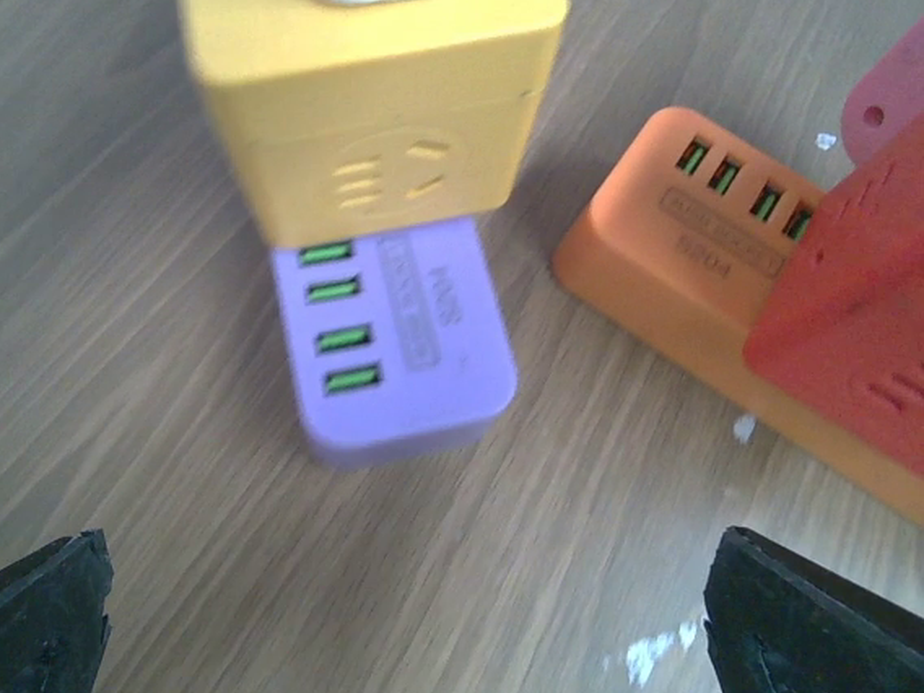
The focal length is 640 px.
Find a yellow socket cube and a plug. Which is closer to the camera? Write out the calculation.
Yellow socket cube: at (365, 119), depth ≈ 10.8 cm
Plug: at (400, 361), depth ≈ 14.2 cm
Compare the depths: 10.8 < 14.2
Answer: yellow socket cube
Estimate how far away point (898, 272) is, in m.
0.104
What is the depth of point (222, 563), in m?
0.155
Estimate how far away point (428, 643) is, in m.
0.153
